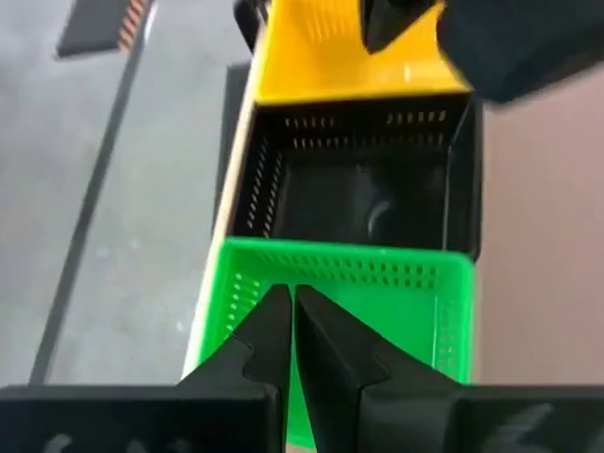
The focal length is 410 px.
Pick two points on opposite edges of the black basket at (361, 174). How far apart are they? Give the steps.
Physical size ≈ 16.8 cm
Edge pixels: (246, 154), (481, 177)
Size in pixels = √((481 - 246)² + (177 - 154)²) = 236 px
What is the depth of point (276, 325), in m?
0.079
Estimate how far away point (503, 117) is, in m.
0.357
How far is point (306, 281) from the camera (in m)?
0.316
